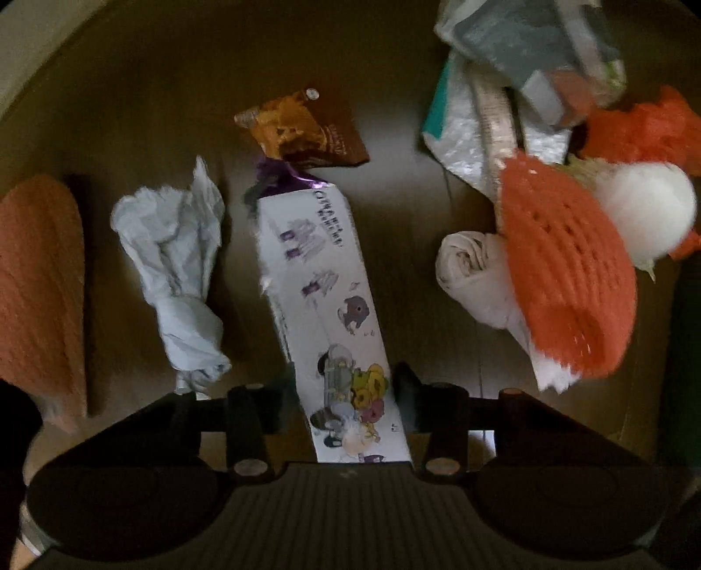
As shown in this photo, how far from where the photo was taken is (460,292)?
13.9cm

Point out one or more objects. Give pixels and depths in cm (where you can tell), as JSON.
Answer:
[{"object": "rolled white paper", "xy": [473, 276], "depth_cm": 13.7}, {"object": "crumpled white tissue", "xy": [175, 267], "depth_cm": 17.0}, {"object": "orange cloth", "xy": [39, 289]}, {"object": "brown snack packet", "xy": [306, 127], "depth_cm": 15.2}, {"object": "white ball", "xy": [644, 210]}]

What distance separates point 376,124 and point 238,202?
0.295 ft

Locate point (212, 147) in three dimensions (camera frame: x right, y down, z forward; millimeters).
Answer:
(-81, -84, 170)

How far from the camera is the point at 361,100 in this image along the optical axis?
155 mm

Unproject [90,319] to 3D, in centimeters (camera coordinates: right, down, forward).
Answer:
(-22.2, 2.7, 21.6)

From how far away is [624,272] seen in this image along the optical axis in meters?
0.094

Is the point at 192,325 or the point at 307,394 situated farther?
the point at 192,325

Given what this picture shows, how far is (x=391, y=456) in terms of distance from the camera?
0.125m

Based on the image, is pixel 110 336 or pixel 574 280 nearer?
pixel 574 280

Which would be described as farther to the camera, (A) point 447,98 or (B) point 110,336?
(B) point 110,336

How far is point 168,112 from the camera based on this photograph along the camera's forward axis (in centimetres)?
16.5

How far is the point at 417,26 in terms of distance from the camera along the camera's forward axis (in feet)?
0.454

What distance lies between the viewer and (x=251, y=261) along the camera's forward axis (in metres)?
0.185

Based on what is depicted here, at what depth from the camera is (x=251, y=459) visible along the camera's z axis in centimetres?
6.1

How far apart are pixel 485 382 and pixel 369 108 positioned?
17.8 centimetres

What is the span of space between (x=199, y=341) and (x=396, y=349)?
0.114 metres

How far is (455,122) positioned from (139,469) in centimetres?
18.2
